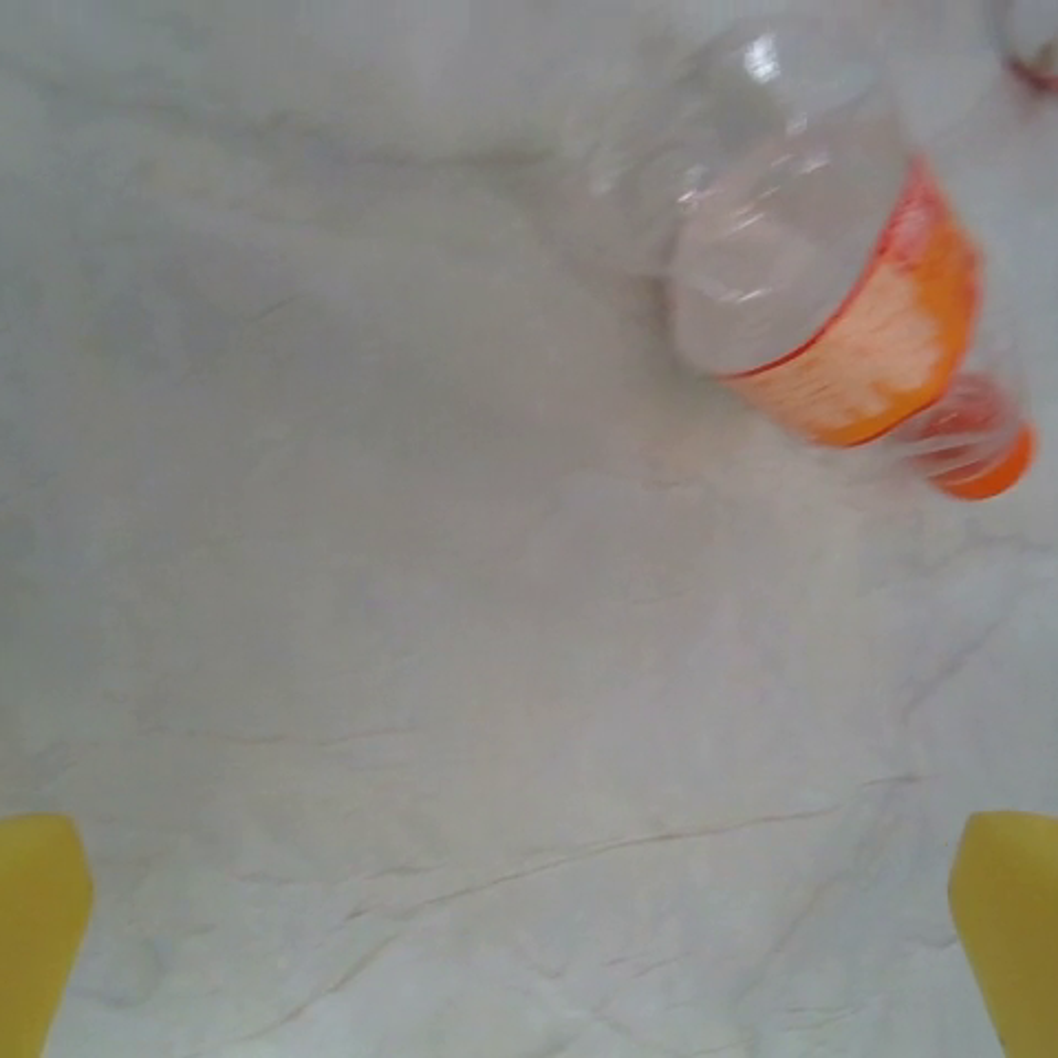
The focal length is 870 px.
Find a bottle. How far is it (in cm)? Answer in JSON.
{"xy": [757, 177], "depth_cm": 14.9}
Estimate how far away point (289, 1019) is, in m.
0.146
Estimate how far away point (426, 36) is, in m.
0.170
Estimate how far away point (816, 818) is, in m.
0.224
